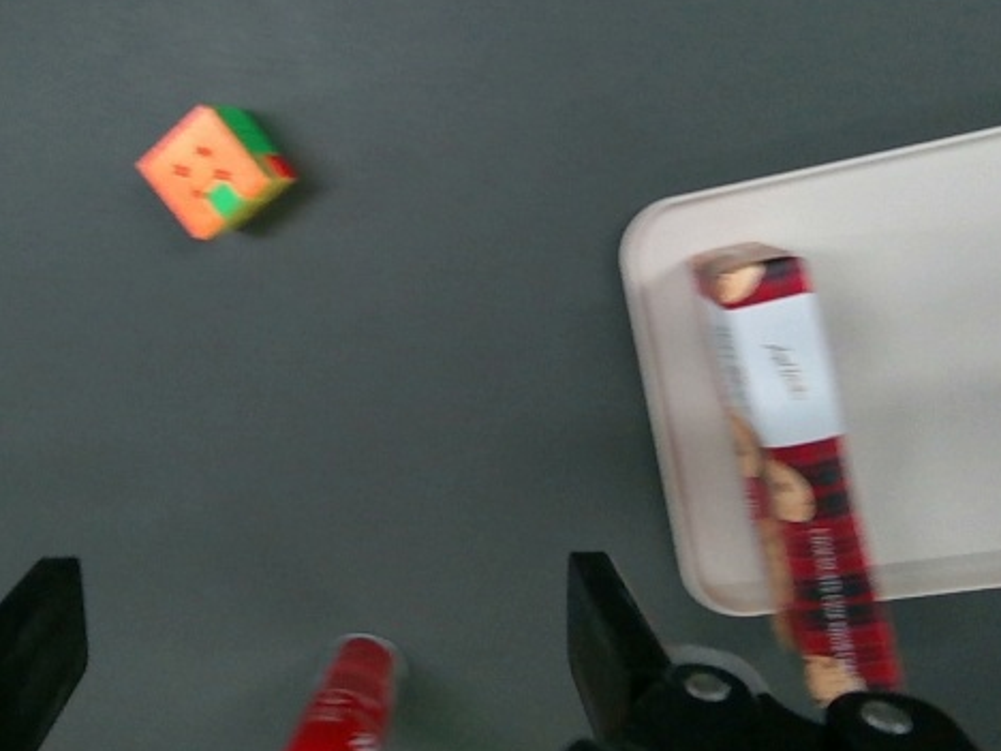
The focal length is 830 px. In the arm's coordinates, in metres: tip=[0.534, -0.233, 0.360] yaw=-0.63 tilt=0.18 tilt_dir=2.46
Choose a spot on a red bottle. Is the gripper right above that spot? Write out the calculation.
Red bottle: at (343, 726)
Going straight down, the gripper lands at: (465, 284)
Offset right in the image ≈ -0.065 m
Offset up in the image ≈ -0.255 m
Image right, in the arm's axes = (cos(yaw), sin(yaw)) = (cos(-0.63), sin(-0.63)) = (0.808, -0.589)
Image up, in the arm's axes = (-sin(yaw), cos(yaw)) = (0.589, 0.808)
Move = offset right · image right + offset up · image up = -0.065 · (0.808, -0.589) + (-0.255) · (0.589, 0.808) = (-0.203, -0.168) m
New position = tip + move = (0.534, -0.233) + (-0.203, -0.168) = (0.331, -0.401) m
Length of the move = √((-0.203)² + (-0.168)²) = 0.264 m
Lined up (within 0.02 m)? 0.264 ≥ 0.02, so no
